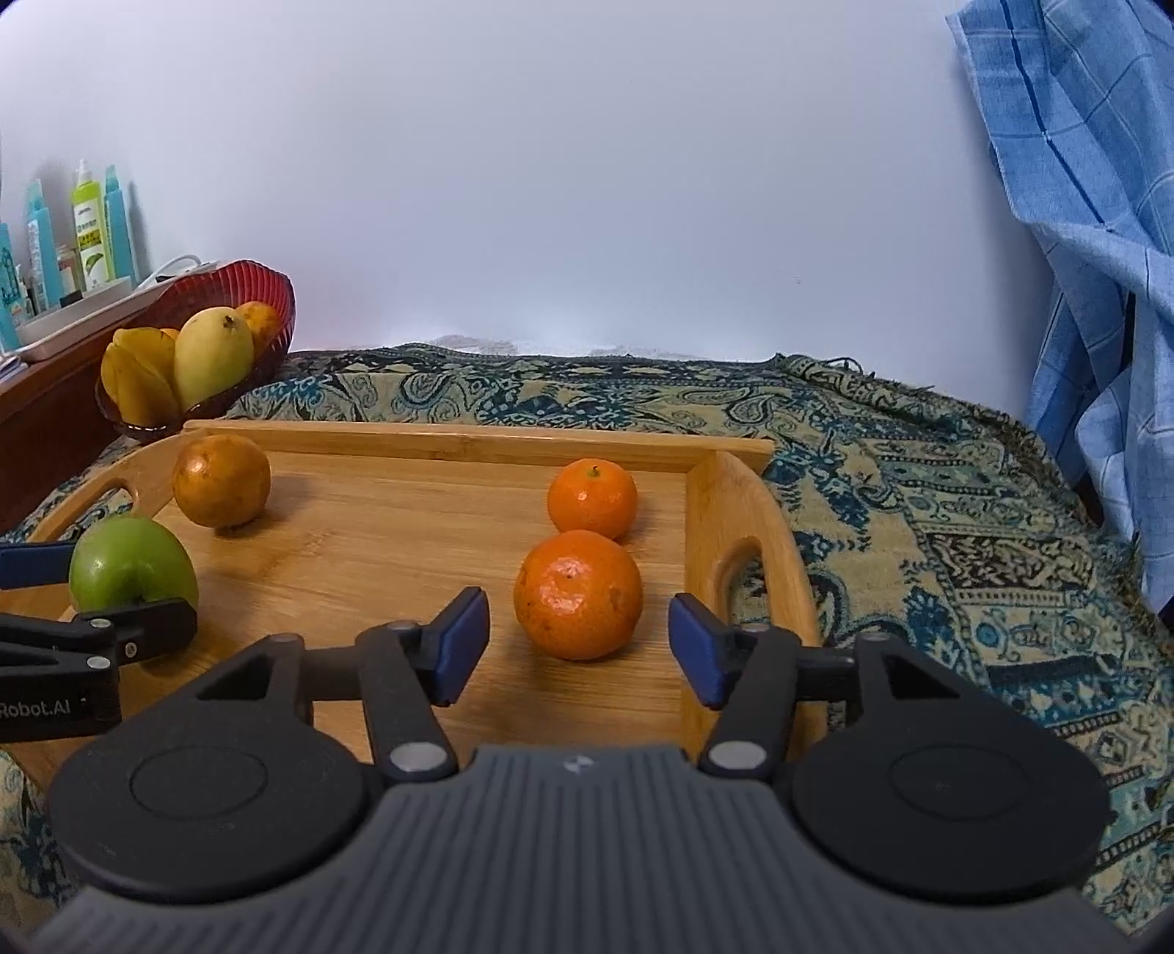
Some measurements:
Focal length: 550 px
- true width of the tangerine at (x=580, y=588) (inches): 1.6
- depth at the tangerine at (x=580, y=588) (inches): 6.4
